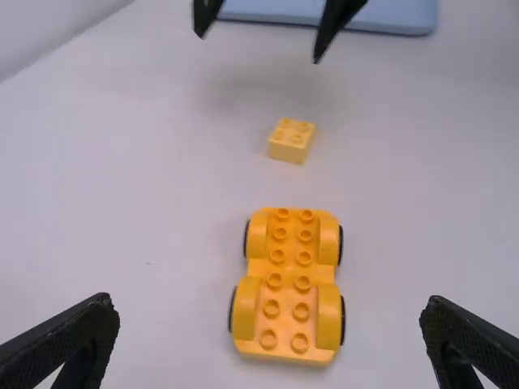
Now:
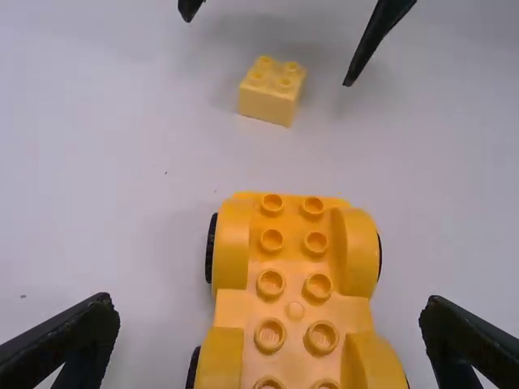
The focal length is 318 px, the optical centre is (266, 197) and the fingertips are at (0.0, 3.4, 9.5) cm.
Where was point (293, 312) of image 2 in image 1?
[288, 270]
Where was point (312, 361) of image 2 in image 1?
[297, 294]
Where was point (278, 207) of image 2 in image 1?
[285, 216]
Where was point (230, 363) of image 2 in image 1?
[253, 292]
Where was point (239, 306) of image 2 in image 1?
[260, 267]
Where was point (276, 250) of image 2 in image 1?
[282, 239]
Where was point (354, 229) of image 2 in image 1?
[325, 228]
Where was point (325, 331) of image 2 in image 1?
[304, 280]
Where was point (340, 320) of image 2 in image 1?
[314, 276]
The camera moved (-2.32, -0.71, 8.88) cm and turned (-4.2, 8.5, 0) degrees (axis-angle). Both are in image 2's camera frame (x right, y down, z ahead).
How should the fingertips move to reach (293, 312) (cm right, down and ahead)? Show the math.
In image 1: (288, 270)
Lens distortion: small
Without the rotation = (288, 270) rotated by (4.2, -8.5, 0) degrees = (241, 246)
Shift in y = 246 - 312 = -66 px
Pixels from centre = 246 - 197 = 49 px
Depth = (focal length × move down - pixels from centre × move ahead) / shift = (318 × (-0.71) - 49 × 8.88) / (-66) = (-225.78 - 435.12) / (-66) = -660.9 / (-66) = 10.0 cm
Right of the camera = (x - centre x) × depth / focal length = (293 - 266) × 10.0 / 318 = 0.8 cm
Down from the camera = (y - centre y) × depth / focal length = (312 - 197) × 10.0 / 318 = 3.6 cm
From the fingertips = (right, down, depth) - fingertips = (0.8, 3.6, 10.0) - (0.0, 3.4, 9.5) = (0.8, 0.2, 0.5) cm
Between the fingers? yes
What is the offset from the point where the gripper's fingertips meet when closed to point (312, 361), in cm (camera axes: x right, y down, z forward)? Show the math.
In image 1: (297, 294)
Lens distortion: small
Without the rotation = (297, 294) rotated by (4.2, -8.5, 0) degrees = (250, 269)
Shift in y = 269 - 361 = -92 px
Pixels from centre = 269 - 197 = 72 px
Depth = (focal length × move down - pixels from centre × move ahead) / shift = (318 × (-0.71) - 72 × 8.88) / (-92) = (-225.78 - 639.36) / (-92) = -865.14 / (-92) = 9.4 cm
Right of the camera = (x - centre x) × depth / focal length = (312 - 266) × 9.4 / 318 = 1.4 cm
Down from the camera = (y - centre y) × depth / focal length = (361 - 197) × 9.4 / 318 = 4.8 cm
From the fingertips = (right, down, depth) - fingertips = (1.4, 4.8, 9.4) - (0.0, 3.4, 9.5) = (1.4, 1.4, -0.1) cm
Between the fingers? maybe
